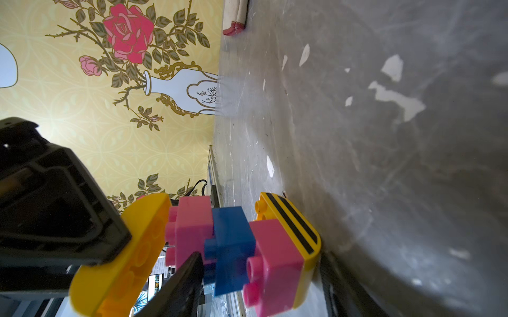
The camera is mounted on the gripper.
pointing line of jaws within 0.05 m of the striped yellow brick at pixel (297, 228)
yes
